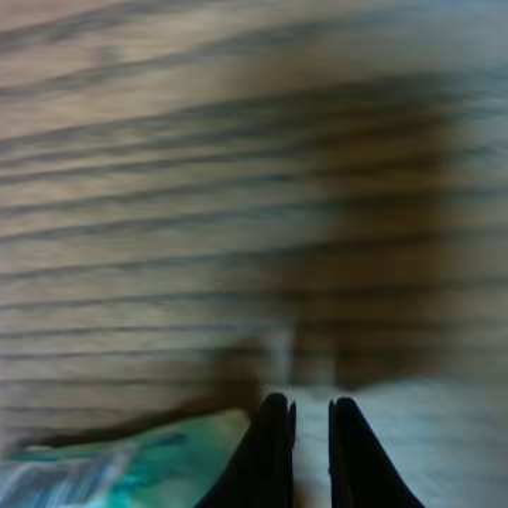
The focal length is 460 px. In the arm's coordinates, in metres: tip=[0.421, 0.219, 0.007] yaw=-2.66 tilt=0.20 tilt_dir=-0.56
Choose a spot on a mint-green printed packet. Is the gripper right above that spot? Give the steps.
Mint-green printed packet: pixel (153, 470)
Going straight down, the gripper lands at: (328, 391)
Error right in the picture ~ -0.040 m
Error up in the picture ~ -0.019 m
Picture right, in the arm's axes = (cos(yaw), sin(yaw)) = (cos(-2.66), sin(-2.66)) = (-0.886, -0.463)
Picture up, in the arm's axes = (-sin(yaw), cos(yaw)) = (0.463, -0.886)
Move = error right * picture right + error up * picture up = -0.040 * (-0.886, -0.463) + (-0.019) * (0.463, -0.886) = (0.027, 0.035) m
Target = tip + move = (0.421, 0.219) + (0.027, 0.035) = (0.448, 0.254) m
Length of the move = sqrt(0.027**2 + 0.035**2) = 0.044 m
Lined up (within 0.02 m)? 0.044 >= 0.02, so no
